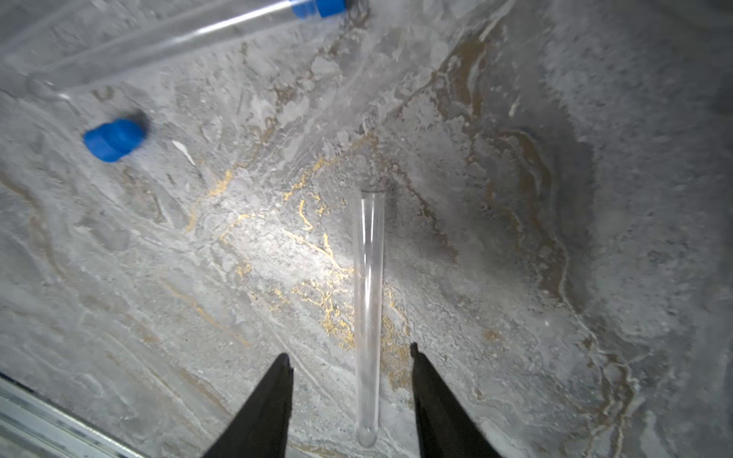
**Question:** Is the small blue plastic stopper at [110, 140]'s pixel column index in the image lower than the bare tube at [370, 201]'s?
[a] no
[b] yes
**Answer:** [b] yes

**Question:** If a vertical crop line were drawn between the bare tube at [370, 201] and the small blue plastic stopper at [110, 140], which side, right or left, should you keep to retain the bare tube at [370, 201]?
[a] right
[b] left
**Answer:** [a] right

